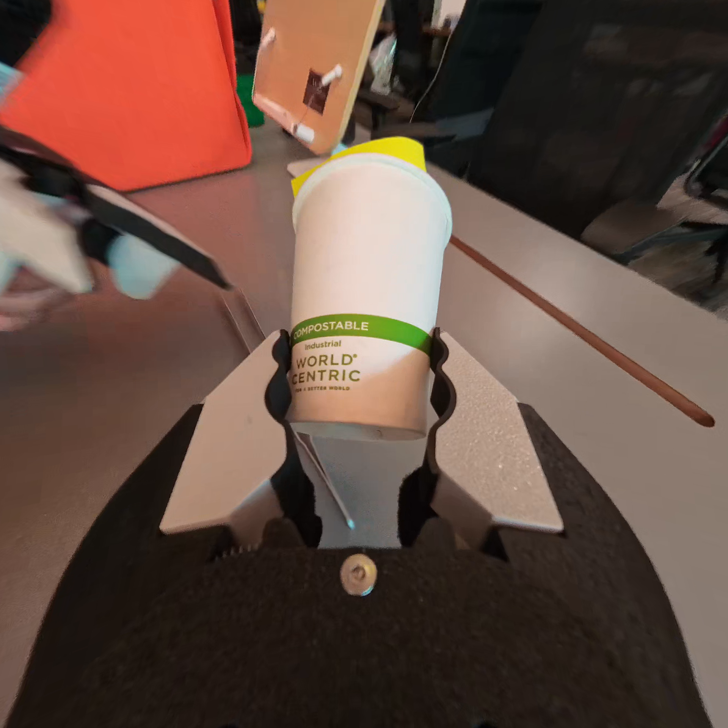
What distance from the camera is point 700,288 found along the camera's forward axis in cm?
154.6

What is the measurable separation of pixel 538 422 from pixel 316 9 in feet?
1.923

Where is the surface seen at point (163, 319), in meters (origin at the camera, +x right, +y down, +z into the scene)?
(-0.222, -0.049, 0.338)

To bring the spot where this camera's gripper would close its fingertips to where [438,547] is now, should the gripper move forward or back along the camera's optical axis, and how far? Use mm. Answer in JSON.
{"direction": "back", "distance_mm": 96}

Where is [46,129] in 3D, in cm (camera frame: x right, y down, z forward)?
(-44.9, -33.2, 43.2)

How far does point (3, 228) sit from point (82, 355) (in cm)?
23.3

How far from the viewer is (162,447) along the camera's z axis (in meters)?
0.077

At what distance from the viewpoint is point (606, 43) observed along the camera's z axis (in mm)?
618

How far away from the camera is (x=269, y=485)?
0.068m

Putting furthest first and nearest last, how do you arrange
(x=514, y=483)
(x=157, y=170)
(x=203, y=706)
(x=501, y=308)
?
(x=157, y=170)
(x=501, y=308)
(x=514, y=483)
(x=203, y=706)

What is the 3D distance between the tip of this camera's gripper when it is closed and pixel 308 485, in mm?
135

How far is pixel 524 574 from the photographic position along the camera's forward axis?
52 mm

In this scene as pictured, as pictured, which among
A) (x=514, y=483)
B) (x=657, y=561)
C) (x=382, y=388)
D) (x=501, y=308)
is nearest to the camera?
(x=514, y=483)

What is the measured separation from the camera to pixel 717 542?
8.27 inches

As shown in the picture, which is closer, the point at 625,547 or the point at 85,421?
the point at 625,547

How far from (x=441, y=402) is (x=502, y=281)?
0.356 metres

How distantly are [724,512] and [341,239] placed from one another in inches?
13.02

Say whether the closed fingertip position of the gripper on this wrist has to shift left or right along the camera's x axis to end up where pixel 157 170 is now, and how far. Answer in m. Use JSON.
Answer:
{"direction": "left", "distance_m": 0.363}

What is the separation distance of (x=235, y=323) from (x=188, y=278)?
4.56 inches

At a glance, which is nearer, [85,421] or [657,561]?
[657,561]

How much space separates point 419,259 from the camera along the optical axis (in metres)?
0.125

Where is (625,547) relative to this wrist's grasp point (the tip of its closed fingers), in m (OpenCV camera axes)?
(0.049, 0.049, -0.096)

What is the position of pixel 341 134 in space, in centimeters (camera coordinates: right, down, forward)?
(-2.8, -29.4, 39.1)

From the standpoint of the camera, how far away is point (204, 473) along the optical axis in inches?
2.77

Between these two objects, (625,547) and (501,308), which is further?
(501,308)

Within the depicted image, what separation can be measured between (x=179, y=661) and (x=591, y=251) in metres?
0.585

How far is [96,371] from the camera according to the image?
29.1 cm
